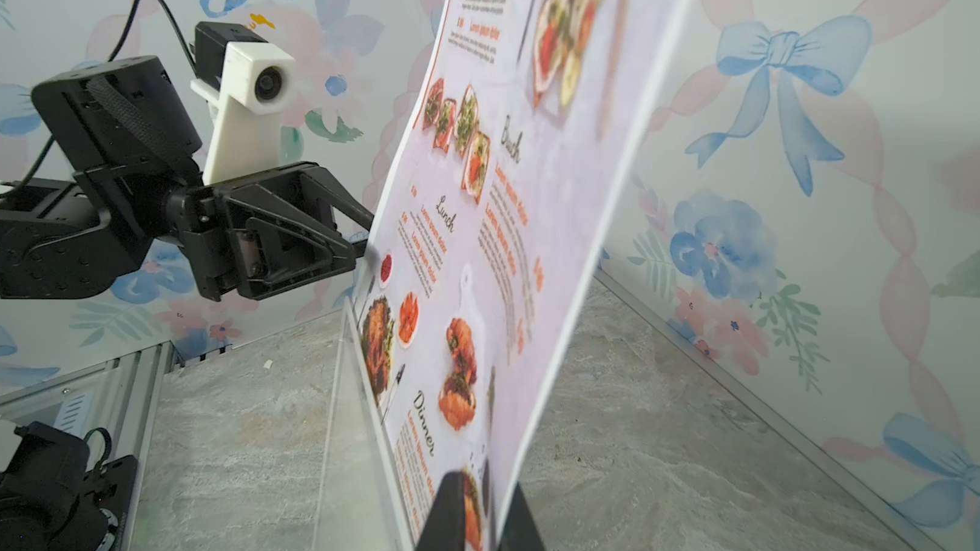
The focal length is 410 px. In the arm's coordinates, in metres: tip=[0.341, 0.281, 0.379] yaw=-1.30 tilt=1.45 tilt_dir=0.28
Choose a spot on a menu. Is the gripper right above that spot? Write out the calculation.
Menu: at (538, 123)
Spot straight below the gripper: (493, 494)
Offset right in the picture ≈ 0.012 m
Offset up in the picture ≈ 0.047 m
Picture right, in the arm's axes = (cos(yaw), sin(yaw)) = (cos(-1.30), sin(-1.30)) = (0.267, -0.964)
Picture up, in the arm's axes = (-sin(yaw), cos(yaw)) = (0.964, 0.267)
Move = offset right × picture right + offset up × picture up = 0.012 × (0.267, -0.964) + 0.047 × (0.964, 0.267) = (0.049, 0.001) m
Goal = tip + move = (0.341, 0.281) + (0.049, 0.001) = (0.390, 0.282) m
Distance to move = √(0.049² + 0.001²) = 0.049 m
Lined up (within 0.02 m)? 0.049 ≥ 0.02, so no
